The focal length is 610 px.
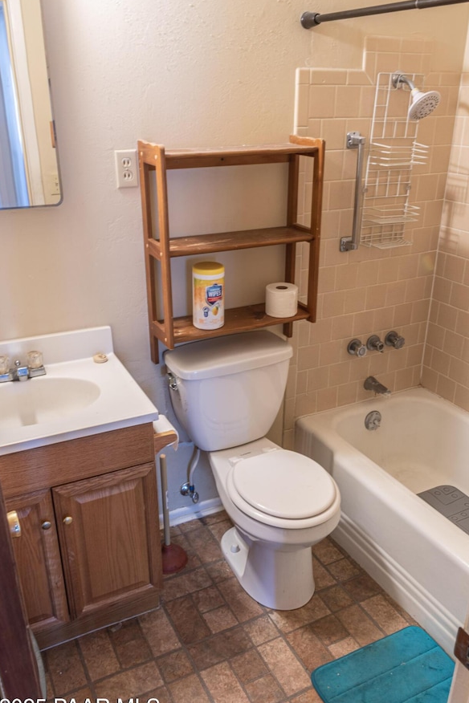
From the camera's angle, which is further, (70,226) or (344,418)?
(344,418)

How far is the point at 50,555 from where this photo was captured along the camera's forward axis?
5.69 feet

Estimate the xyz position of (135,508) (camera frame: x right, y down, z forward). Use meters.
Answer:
(-0.29, 0.46, 1.81)

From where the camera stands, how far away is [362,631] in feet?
6.48

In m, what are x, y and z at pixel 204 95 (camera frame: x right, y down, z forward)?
(-0.09, -0.80, 1.94)

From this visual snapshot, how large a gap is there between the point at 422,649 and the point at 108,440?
117 cm

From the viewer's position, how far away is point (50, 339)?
1958mm

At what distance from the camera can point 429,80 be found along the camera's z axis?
2.28 metres

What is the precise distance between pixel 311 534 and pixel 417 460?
1.02m

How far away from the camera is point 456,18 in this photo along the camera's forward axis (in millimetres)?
2245

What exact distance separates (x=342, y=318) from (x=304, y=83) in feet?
2.92

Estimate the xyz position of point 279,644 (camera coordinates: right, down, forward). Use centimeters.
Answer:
(14, 92, 193)

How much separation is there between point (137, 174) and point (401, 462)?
5.44 feet

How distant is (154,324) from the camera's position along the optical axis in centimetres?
205

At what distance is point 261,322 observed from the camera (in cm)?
212

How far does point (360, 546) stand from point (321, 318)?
0.87 meters

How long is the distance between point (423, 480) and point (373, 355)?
0.57 meters

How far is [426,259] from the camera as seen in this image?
2578 mm

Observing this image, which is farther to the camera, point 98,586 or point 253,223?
point 253,223

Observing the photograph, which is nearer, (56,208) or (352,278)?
(56,208)

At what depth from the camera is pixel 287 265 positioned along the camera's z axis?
2287mm
